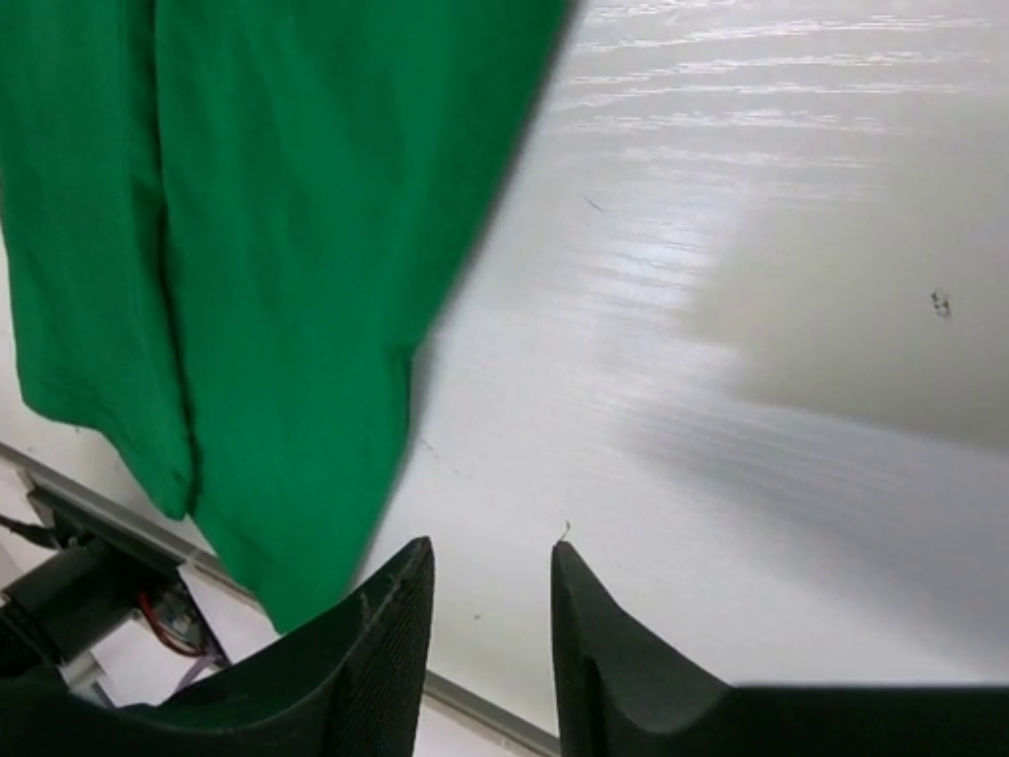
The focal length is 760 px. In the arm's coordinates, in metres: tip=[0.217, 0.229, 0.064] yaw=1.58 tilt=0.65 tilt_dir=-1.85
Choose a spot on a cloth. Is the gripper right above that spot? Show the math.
Cloth: at (247, 187)
Where the gripper would land: (625, 424)
Offset right in the image ≈ -0.117 m
Offset up in the image ≈ 0.035 m
Image right, in the arm's axes = (cos(yaw), sin(yaw)) = (cos(1.58), sin(1.58)) = (-0.009, 1.000)
Image up, in the arm's axes = (-sin(yaw), cos(yaw)) = (-1.000, -0.009)
Move = offset right * image right + offset up * image up = -0.117 * (-0.009, 1.000) + 0.035 * (-1.000, -0.009) = (-0.034, -0.117) m
New position = tip + move = (0.217, 0.229) + (-0.034, -0.117) = (0.183, 0.112) m
Distance to move = sqrt((-0.034)^2 + (-0.117)^2) = 0.122 m
Lined up (within 0.02 m)? 0.122 >= 0.02, so no
